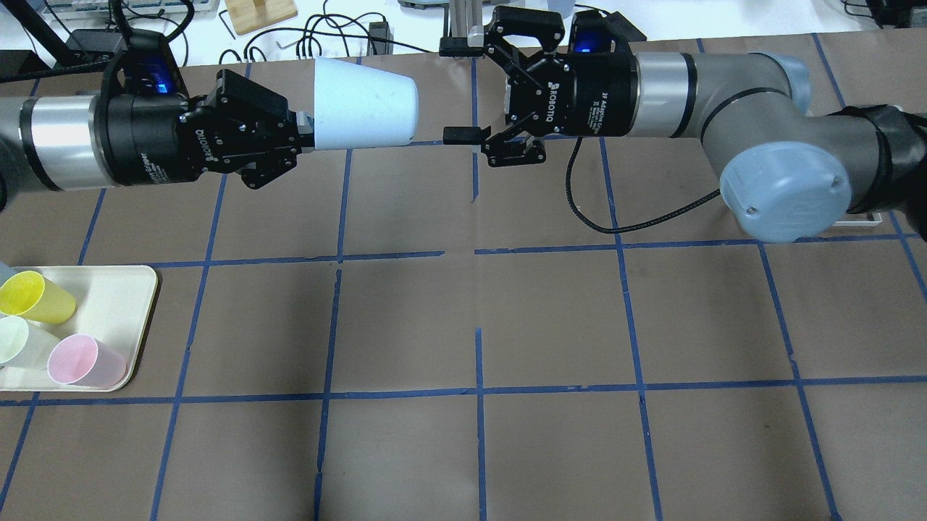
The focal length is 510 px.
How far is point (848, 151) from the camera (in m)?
0.37
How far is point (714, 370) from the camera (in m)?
0.78
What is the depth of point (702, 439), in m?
0.74
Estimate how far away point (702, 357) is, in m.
0.79
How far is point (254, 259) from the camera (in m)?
0.90
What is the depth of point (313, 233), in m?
0.91
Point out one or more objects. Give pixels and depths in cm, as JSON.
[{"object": "wooden stand", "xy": [245, 16], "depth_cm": 126.0}, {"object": "cream white cup", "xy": [23, 343], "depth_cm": 77.9}]
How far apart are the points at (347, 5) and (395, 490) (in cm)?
114.0
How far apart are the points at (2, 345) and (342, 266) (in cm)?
54.1
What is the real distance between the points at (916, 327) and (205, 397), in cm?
112.5
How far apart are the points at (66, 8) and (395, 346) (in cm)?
128.3
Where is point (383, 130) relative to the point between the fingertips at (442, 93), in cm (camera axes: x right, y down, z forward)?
-4.8, 4.5, -4.2
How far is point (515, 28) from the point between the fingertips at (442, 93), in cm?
9.3
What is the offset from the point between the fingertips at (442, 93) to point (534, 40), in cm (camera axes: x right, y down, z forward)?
7.9, -2.6, -5.3
